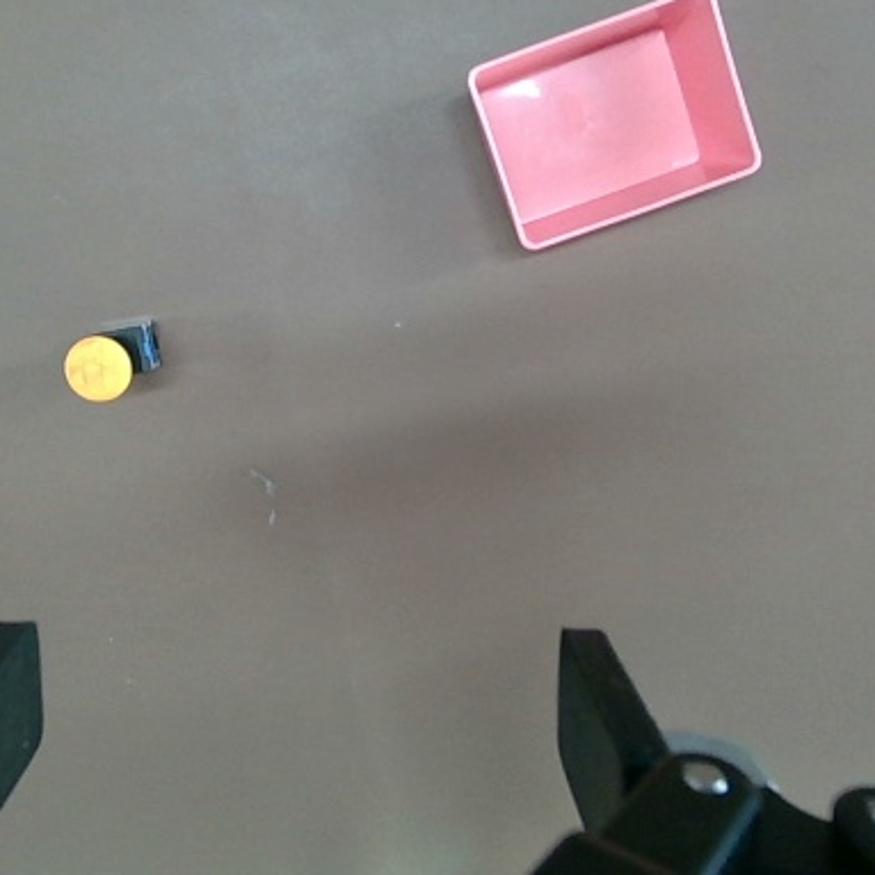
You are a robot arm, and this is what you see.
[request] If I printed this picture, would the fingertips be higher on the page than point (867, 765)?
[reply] Yes.
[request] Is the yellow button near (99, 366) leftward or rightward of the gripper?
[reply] Left.
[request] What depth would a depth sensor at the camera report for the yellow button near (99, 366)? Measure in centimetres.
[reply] 51 cm.
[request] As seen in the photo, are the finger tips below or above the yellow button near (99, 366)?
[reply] Below.
